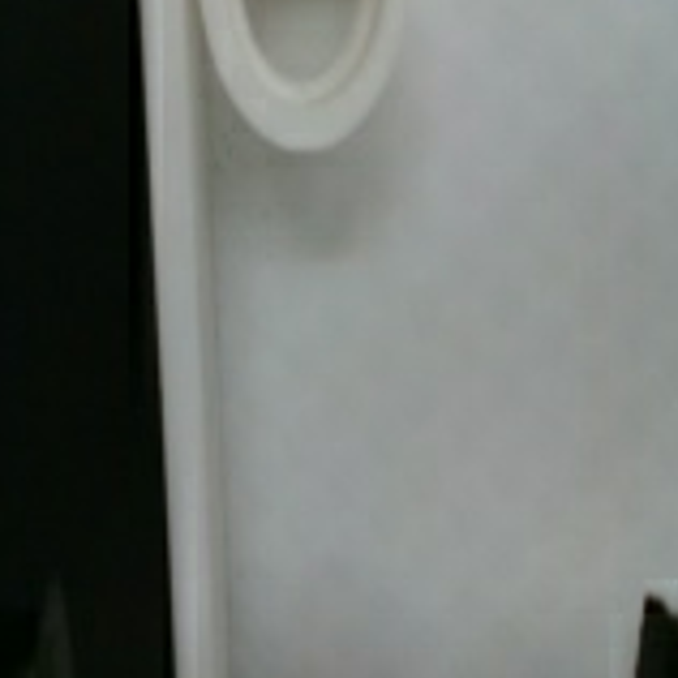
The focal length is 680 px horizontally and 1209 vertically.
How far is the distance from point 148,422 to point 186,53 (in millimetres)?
53

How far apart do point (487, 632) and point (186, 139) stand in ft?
0.293

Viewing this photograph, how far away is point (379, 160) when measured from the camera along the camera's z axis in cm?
13.5

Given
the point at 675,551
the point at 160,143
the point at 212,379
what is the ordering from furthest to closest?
the point at 675,551 → the point at 212,379 → the point at 160,143

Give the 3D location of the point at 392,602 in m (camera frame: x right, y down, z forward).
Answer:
(0.011, 0.032, 0.148)

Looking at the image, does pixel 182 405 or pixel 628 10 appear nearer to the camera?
pixel 182 405

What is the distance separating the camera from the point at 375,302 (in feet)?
0.455

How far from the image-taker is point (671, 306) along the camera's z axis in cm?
14.2

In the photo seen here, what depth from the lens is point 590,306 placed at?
141 mm

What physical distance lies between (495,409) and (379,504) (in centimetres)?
2.7

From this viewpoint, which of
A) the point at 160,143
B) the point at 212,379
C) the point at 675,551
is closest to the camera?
the point at 160,143

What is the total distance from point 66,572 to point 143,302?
0.038 meters

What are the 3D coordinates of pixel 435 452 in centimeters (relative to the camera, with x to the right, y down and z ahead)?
(2.0, 1.3, 14.4)

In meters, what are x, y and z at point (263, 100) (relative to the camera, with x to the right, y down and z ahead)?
(-0.012, -0.021, 0.106)

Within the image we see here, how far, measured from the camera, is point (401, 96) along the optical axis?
13.4 centimetres

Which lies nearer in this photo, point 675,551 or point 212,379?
point 212,379

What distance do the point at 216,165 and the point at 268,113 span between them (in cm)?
2.9

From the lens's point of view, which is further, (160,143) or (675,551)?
(675,551)

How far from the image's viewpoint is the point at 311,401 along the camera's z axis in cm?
14.1

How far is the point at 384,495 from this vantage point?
144 millimetres

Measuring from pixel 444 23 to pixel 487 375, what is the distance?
0.041 metres

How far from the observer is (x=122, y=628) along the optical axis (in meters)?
0.147

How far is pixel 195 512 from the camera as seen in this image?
0.113 meters
